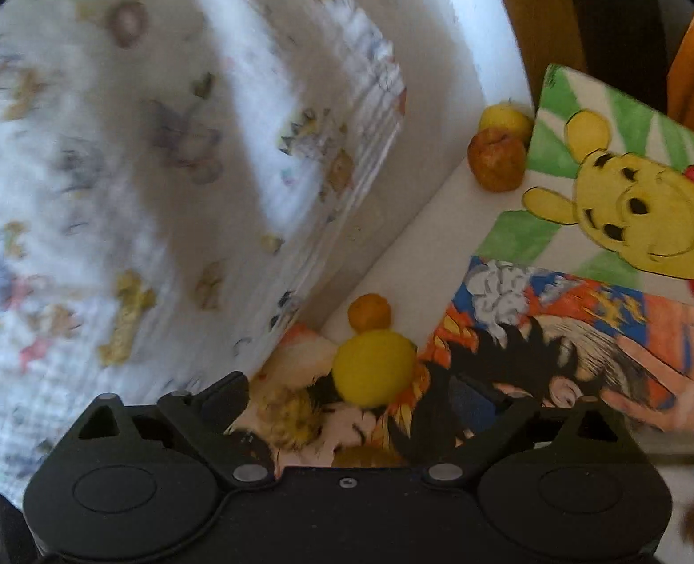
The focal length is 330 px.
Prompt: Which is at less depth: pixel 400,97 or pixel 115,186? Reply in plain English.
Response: Pixel 115,186 sits closer.

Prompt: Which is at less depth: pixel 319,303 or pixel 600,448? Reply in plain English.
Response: Pixel 600,448 sits closer.

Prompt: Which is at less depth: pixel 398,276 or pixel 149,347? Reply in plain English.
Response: Pixel 149,347 sits closer.

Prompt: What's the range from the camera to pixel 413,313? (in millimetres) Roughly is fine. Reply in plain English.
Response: It's roughly 285 millimetres from the lens.

